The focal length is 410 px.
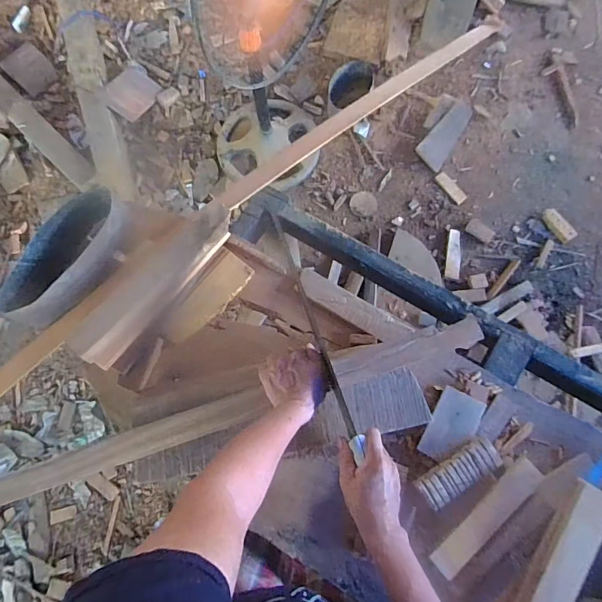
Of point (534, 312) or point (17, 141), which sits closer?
point (534, 312)

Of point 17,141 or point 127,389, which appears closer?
point 127,389

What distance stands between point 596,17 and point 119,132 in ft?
6.666

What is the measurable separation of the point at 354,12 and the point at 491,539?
1821 mm

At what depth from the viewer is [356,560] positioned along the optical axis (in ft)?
2.086

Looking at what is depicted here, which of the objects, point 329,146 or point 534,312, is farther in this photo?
point 329,146

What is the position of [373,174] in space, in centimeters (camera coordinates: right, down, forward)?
(27.4, -47.6, 155.5)

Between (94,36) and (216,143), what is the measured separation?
74.4 cm

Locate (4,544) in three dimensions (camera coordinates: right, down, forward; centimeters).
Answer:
(-98.2, 80.8, 136.6)

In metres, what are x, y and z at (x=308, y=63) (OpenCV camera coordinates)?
(0.031, -0.978, 1.698)

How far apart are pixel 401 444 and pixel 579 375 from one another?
0.327 m

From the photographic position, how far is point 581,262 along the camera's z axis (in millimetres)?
1447

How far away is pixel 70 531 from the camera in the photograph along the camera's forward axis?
135.2 cm

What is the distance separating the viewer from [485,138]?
1.577 m

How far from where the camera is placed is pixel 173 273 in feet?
2.325

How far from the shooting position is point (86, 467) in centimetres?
63.4

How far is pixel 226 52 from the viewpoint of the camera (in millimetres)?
1708

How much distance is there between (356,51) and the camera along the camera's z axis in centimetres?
161.7

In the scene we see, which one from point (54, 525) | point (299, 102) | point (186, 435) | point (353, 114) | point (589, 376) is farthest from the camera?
point (299, 102)

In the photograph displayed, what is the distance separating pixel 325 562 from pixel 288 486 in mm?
124

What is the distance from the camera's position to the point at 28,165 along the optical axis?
166.4 cm

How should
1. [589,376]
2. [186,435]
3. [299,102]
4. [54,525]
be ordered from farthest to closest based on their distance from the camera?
[299,102], [54,525], [589,376], [186,435]

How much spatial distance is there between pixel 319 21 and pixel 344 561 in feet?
6.240
